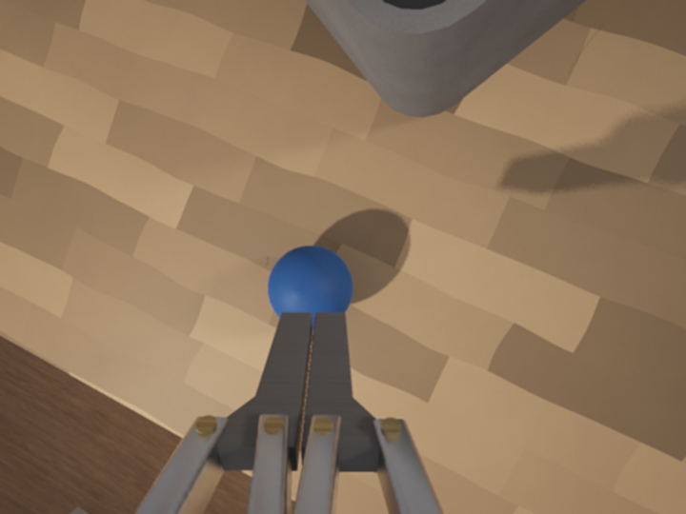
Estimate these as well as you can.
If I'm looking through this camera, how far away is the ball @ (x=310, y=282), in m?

Roughly 0.174 metres.

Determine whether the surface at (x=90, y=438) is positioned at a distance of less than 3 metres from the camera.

yes

